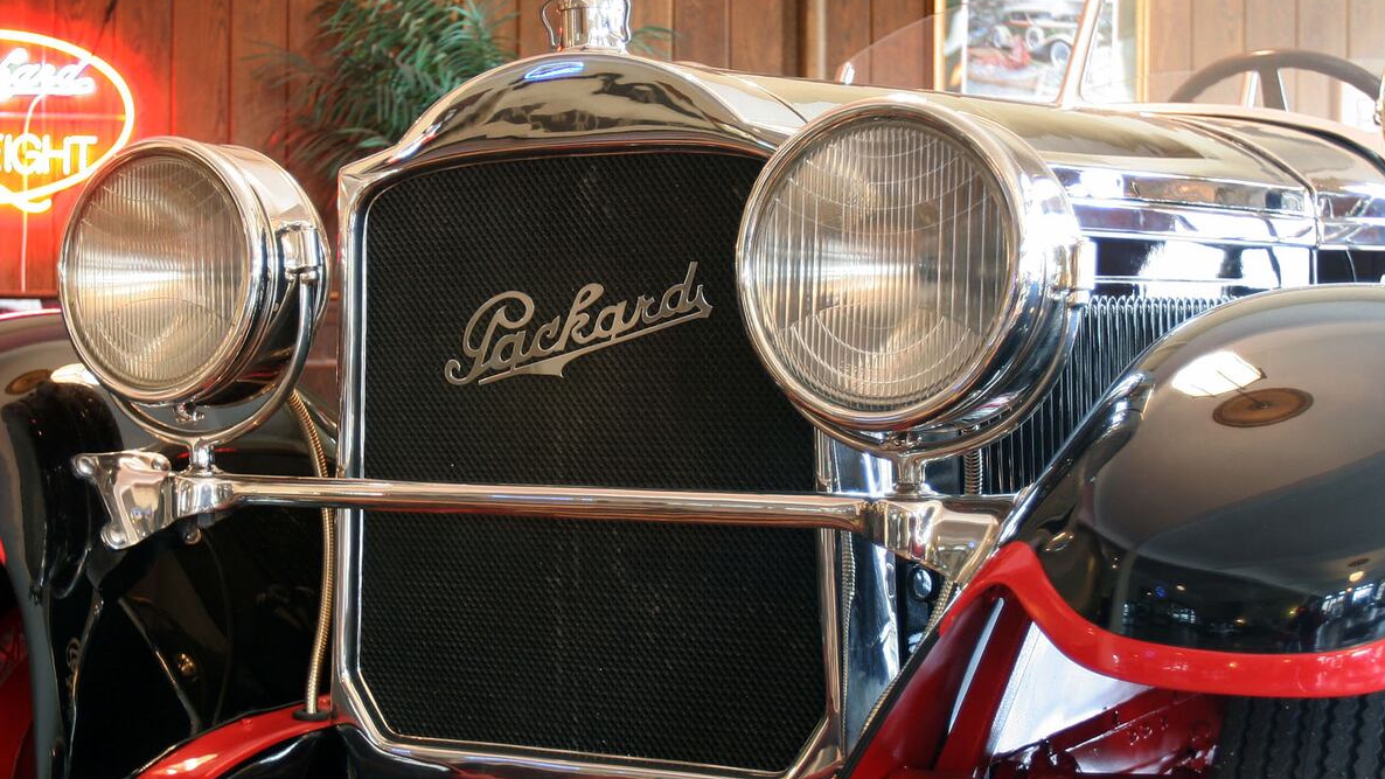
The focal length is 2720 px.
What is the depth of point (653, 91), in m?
2.57
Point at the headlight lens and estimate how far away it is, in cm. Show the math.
Pixel: (903, 268)
Edge pixels: (743, 298), (1074, 237)
Apparent size = √((1074 - 743)² + (298 - 237)²) = 337 px
Actual size ≈ 28.7 cm
Depth = focal length · actual size / apparent size = 2720 · 28.7 / 337 = 231.6 cm
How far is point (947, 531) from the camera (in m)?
2.32
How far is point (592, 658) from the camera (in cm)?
264.4
